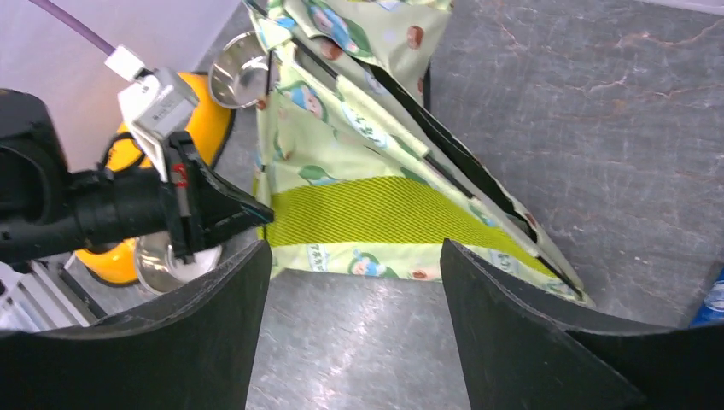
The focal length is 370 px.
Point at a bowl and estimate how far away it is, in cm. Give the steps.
Pixel: (240, 68)
Opposite edges: (239, 35), (239, 108)
Apparent size = 108 - 35 = 73 px
Actual size ≈ 12.0 cm
Distance = focal length × actual size / apparent size = 370 × 12.0 / 73 = 60.8 cm
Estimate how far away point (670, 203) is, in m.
0.366
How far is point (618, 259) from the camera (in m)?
0.366
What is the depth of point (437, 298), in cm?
41.1
